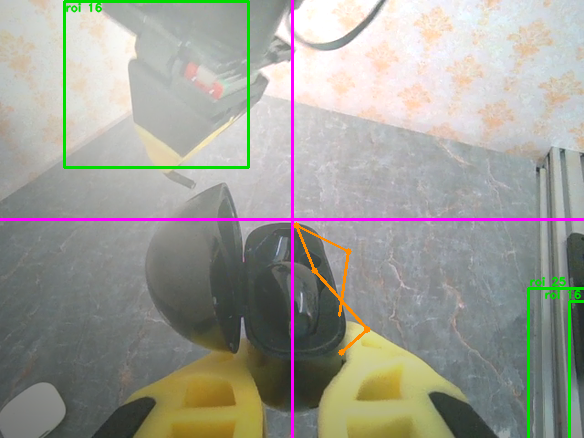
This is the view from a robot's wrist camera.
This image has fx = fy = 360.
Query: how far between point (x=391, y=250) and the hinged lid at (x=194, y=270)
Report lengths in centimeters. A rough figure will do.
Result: 42 centimetres
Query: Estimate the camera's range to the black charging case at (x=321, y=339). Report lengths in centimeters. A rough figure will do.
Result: 7 centimetres
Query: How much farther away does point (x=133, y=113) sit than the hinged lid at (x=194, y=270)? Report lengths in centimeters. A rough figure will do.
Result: 15 centimetres
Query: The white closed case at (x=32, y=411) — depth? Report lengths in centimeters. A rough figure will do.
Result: 31 centimetres
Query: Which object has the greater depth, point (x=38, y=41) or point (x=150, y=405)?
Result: Point (x=38, y=41)
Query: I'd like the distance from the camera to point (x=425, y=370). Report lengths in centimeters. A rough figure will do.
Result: 7 centimetres
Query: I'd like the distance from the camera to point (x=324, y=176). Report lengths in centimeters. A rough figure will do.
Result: 56 centimetres
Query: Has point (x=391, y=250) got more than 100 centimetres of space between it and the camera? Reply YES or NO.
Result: NO
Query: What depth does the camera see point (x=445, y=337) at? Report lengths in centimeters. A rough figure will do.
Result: 37 centimetres
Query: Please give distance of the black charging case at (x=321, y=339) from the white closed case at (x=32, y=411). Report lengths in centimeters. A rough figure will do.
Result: 36 centimetres
